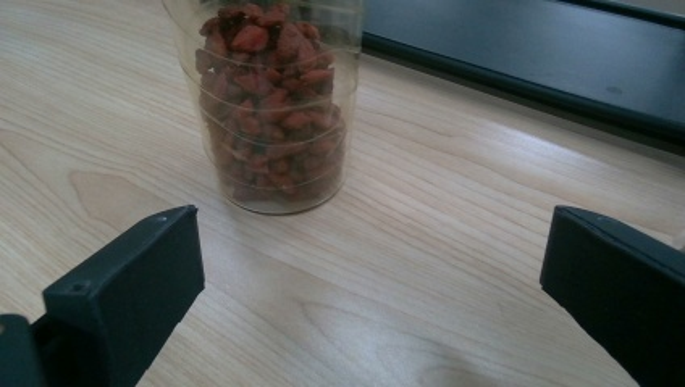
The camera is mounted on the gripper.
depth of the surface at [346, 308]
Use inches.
5.0 in.
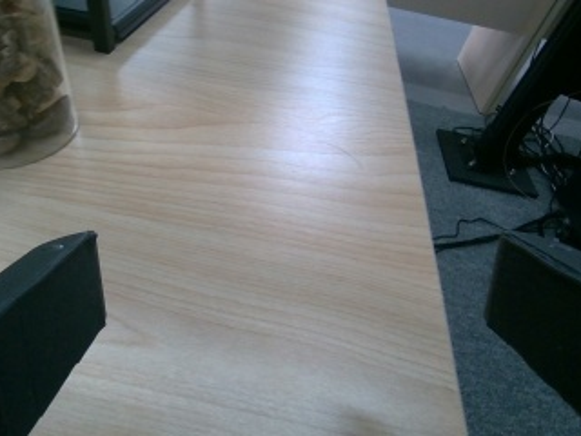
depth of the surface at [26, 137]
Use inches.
6.3 in.
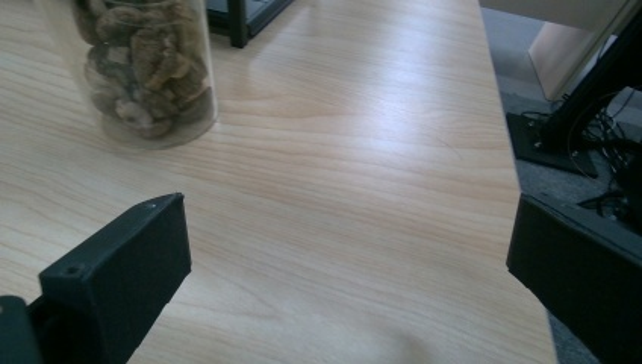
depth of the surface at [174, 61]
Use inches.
5.7 in.
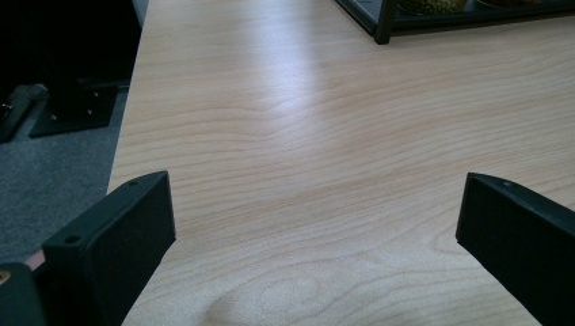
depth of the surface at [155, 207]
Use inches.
3.3 in.
